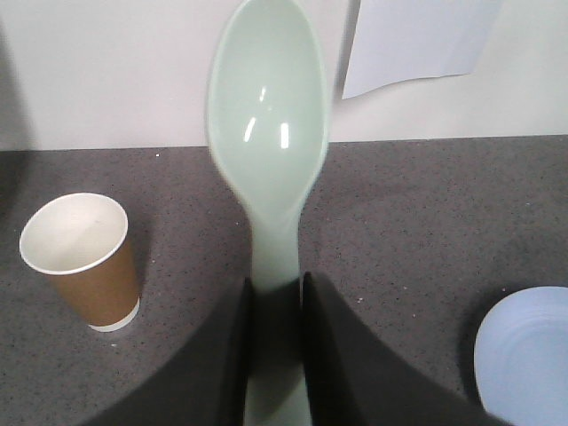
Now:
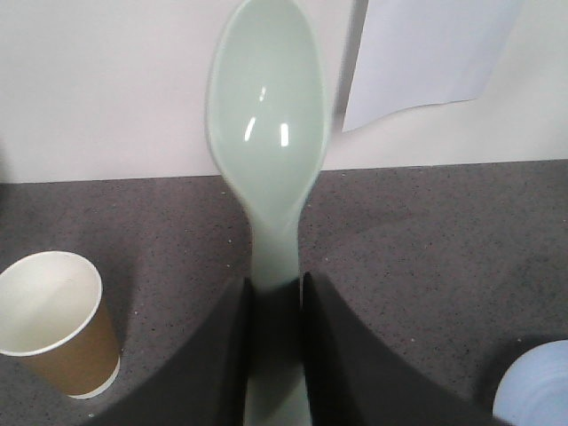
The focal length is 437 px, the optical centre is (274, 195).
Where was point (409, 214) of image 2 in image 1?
[405, 181]
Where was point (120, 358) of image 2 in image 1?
[139, 298]
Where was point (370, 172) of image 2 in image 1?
[370, 144]
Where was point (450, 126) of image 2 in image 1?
[445, 100]
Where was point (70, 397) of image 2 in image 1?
[94, 329]
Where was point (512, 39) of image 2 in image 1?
[502, 16]
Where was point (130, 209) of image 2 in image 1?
[147, 174]
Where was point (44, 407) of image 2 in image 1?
[71, 338]
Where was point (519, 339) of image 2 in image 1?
[504, 289]
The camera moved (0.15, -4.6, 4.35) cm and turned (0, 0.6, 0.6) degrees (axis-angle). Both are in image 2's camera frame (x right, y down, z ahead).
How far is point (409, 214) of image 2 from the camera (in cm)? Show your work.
Match in image 1: (405, 181)
Lens distortion: small
Without the rotation = (405, 181) rotated by (0, -0.6, -0.6) degrees = (400, 180)
Disparity in y = 180 - 214 = -34 px
Pixels from centre = 180 - 195 = -15 px
Depth = (focal length * move down - pixels from centre * move ahead) / disparity = (437 * (-4.6) - (-15) * 4.35) / (-34) = (-2010.2 - (-65.25)) / (-34) = -1944.95 / (-34) = 57.2 cm
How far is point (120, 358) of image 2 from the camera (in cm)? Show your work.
Match in image 1: (139, 298)
Lens distortion: small
Without the rotation = (139, 298) rotated by (0, -0.6, -0.6) degrees = (135, 300)
Disparity in y = 300 - 358 = -58 px
Pixels from centre = 300 - 195 = 105 px
Depth = (focal length * move down - pixels from centre * move ahead) / disparity = (437 * (-4.6) - 105 * 4.35) / (-58) = (-2010.2 - 456.75) / (-58) = -2466.95 / (-58) = 42.5 cm
